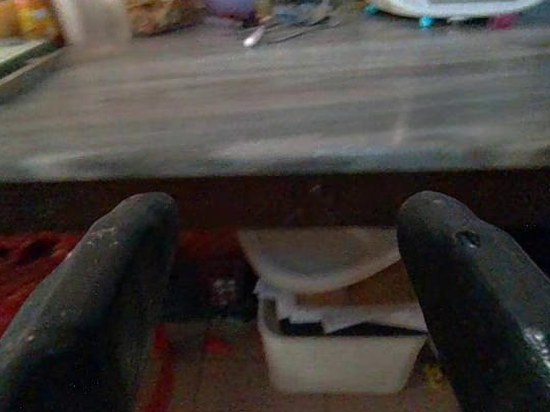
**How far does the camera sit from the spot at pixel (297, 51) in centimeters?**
around 51.6 cm

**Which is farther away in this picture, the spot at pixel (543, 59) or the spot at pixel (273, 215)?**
the spot at pixel (543, 59)

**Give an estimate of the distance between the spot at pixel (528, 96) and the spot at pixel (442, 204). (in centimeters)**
around 33.6 cm

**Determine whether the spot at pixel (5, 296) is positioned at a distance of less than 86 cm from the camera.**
yes

